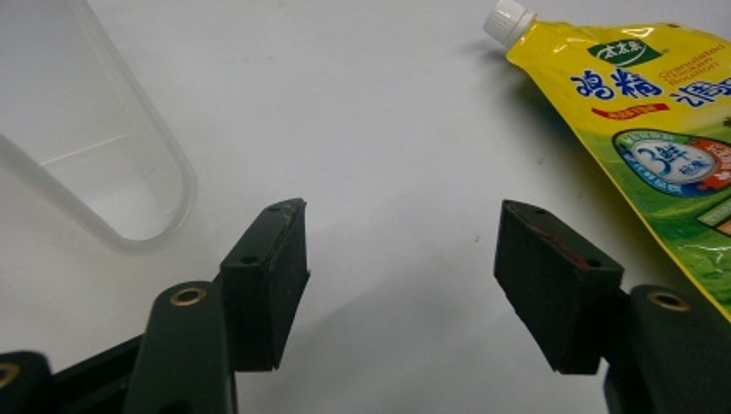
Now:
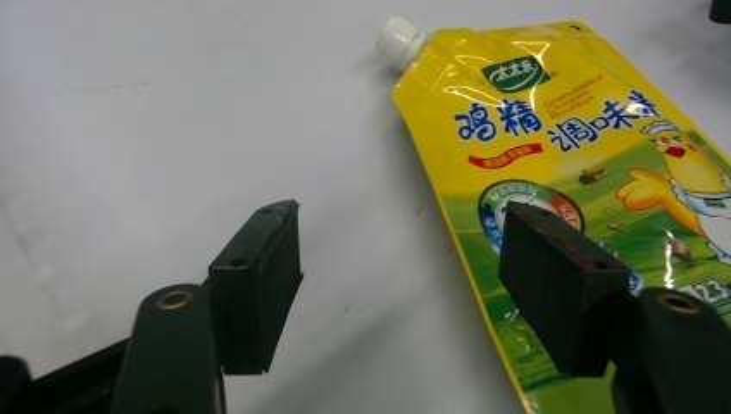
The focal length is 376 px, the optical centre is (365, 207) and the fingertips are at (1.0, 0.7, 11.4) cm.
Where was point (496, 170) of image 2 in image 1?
[623, 121]
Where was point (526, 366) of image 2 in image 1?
[714, 282]
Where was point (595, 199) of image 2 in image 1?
out of view
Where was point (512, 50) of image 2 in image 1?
[615, 36]
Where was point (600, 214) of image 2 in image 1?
out of view
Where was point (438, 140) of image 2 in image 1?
[560, 92]
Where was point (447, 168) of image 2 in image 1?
[574, 113]
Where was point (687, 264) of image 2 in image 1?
out of view
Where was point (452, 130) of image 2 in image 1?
[571, 87]
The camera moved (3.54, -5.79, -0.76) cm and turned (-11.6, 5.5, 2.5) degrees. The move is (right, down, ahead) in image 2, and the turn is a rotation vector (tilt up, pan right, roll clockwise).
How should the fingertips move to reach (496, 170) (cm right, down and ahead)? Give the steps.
Match in image 1: (623, 121)
Lens distortion: small
Without the rotation = (623, 121) rotated by (11.6, -5.5, -2.5) degrees = (583, 33)
Shift in y = 33 − 170 = -137 px
Pixels from centre = 33 − 207 = -174 px
Depth = (focal length × move down − pixels from centre × move ahead) / shift = (376 × (-5.79) − (-174) × (-0.76)) / (-137) = (-2177.04 − 132.24) / (-137) = -2309.28 / (-137) = 16.9 cm
Right of the camera = (x − centre x) × depth / focal length = (496 − 365) × 16.9 / 376 = 5.9 cm
Down from the camera = (y − centre y) × depth / focal length = (170 − 207) × 16.9 / 376 = -1.7 cm
Offset = (right, down, depth) − fingertips = (5.9, -1.7, 16.9) − (1.0, 0.7, 11.4) = (4.9, -2.4, 5.5) cm
Would closing now pinch that exact spot? no
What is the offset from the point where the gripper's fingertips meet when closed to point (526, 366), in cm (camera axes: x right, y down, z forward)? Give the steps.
Match in image 1: (714, 282)
Lens distortion: small
Without the rotation = (714, 282) rotated by (11.6, -5.5, -2.5) degrees = (649, 189)
Shift in y = 189 − 366 = -177 px
Pixels from centre = 189 − 207 = -18 px
Depth = (focal length × move down − pixels from centre × move ahead) / shift = (376 × (-5.79) − (-18) × (-0.76)) / (-177) = (-2177.04 − 13.68) / (-177) = -2190.72 / (-177) = 12.4 cm
Right of the camera = (x − centre x) × depth / focal length = (526 − 365) × 12.4 / 376 = 5.3 cm
Down from the camera = (y − centre y) × depth / focal length = (366 − 207) × 12.4 / 376 = 5.2 cm
Offset = (right, down, depth) − fingertips = (5.3, 5.2, 12.4) − (1.0, 0.7, 11.4) = (4.3, 4.5, 1.0) cm
Would closing now pinch that exact spot? no
